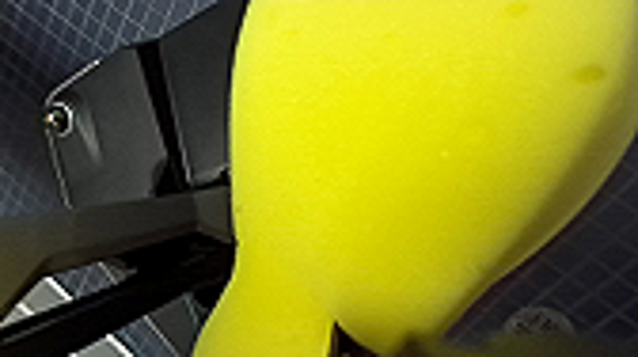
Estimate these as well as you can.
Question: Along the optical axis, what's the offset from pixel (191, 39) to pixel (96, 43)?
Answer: 36 cm.

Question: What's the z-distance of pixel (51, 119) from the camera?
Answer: 55 cm.

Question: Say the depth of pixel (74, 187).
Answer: 55 cm.

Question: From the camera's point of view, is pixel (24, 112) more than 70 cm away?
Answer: Yes.

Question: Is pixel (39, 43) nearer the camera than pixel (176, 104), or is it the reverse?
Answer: Pixel (176, 104).

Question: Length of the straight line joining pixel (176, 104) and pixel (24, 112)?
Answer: 78 cm.

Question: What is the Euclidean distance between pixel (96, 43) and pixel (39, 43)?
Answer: 19 cm.

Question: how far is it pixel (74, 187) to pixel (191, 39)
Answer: 32 cm.

